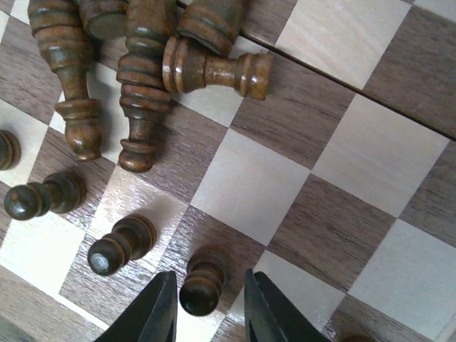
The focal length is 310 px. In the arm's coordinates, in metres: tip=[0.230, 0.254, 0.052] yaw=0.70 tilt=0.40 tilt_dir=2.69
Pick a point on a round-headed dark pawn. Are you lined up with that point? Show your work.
Round-headed dark pawn: pixel (209, 267)
Going straight down, the gripper lands at: (210, 289)
Gap right in the image ≈ 0.000 m
Gap up in the image ≈ 0.006 m
Image right, in the arm's axes = (cos(yaw), sin(yaw)) = (cos(0.70), sin(0.70)) = (0.765, 0.644)
Image up, in the arm's axes = (-sin(yaw), cos(yaw)) = (-0.644, 0.765)
Move = gap right · image right + gap up · image up = 0.000 · (0.765, 0.644) + 0.006 · (-0.644, 0.765) = (-0.004, 0.005) m
Goal = tip + move = (0.230, 0.254) + (-0.004, 0.005) = (0.226, 0.259) m
Distance to move = √((-0.004)² + 0.005²) = 0.006 m
Lined up (within 0.02 m)? 0.006 < 0.02, so yes
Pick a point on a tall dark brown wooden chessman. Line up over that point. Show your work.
Tall dark brown wooden chessman: pixel (150, 24)
Going straight down, the gripper lands at: (210, 289)
Gap right in the image ≈ -0.017 m
Gap up in the image ≈ 0.079 m
Image right, in the arm's axes = (cos(yaw), sin(yaw)) = (cos(0.70), sin(0.70)) = (0.765, 0.644)
Image up, in the arm's axes = (-sin(yaw), cos(yaw)) = (-0.644, 0.765)
Move = gap right · image right + gap up · image up = -0.017 · (0.765, 0.644) + 0.079 · (-0.644, 0.765) = (-0.064, 0.049) m
Goal = tip + move = (0.230, 0.254) + (-0.064, 0.049) = (0.166, 0.303) m
Distance to move = √((-0.064)² + 0.049²) = 0.081 m
Lined up before the move (within 0.02 m)? 0.081 ≥ 0.02, so no
